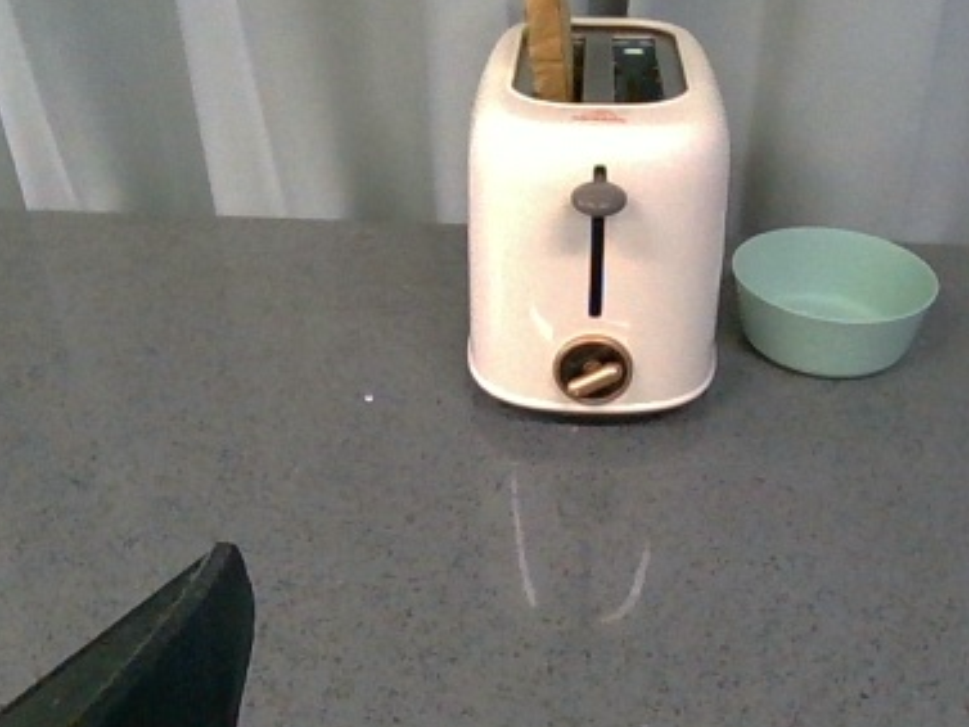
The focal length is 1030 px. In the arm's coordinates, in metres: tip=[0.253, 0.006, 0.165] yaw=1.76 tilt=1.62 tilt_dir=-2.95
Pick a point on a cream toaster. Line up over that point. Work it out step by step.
Cream toaster: at (597, 191)
Spot straight below the gripper: below the picture
Gap right in the picture ~ 0.010 m
Gap up in the picture ~ 0.357 m
Picture right, in the arm's axes = (cos(yaw), sin(yaw)) = (cos(1.76), sin(1.76)) = (-0.188, 0.982)
Picture up, in the arm's axes = (-sin(yaw), cos(yaw)) = (-0.982, -0.188)
Move = gap right * picture right + gap up * picture up = 0.010 * (-0.188, 0.982) + 0.357 * (-0.982, -0.188) = (-0.352, -0.057) m
Target = tip + move = (0.253, 0.006) + (-0.352, -0.057) = (-0.099, -0.051) m
Length of the move = sqrt((-0.352)**2 + (-0.057)**2) = 0.357 m
Lined up already (within 0.02 m)? 0.357 >= 0.02, so no
